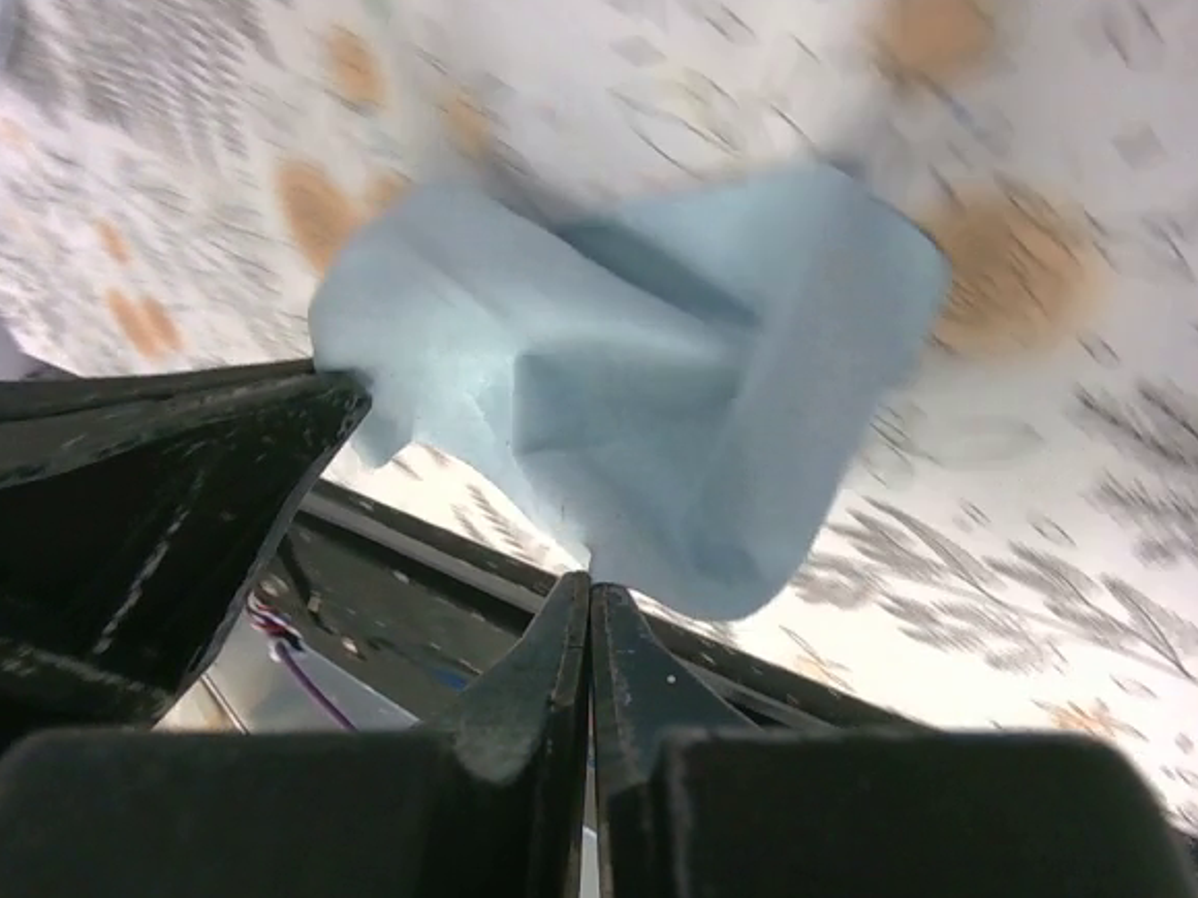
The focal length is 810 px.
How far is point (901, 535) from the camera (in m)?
0.17
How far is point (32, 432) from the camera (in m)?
0.14
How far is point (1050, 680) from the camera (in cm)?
16.4
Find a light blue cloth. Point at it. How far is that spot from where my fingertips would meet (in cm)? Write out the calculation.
Where the fingertips would meet: pixel (587, 595), depth ≈ 14.9 cm
Light blue cloth: pixel (664, 372), depth ≈ 16.1 cm
Forward = object depth - fingertip depth = 16.1 - 14.9 = 1.2 cm
Right of the fingertips ≈ 1.5 cm
Down from the fingertips ≈ -4.3 cm
Total distance = √(forward² + right² + down²) = √(1.2² + 1.5² + (-4.3)²) = 4.7 cm
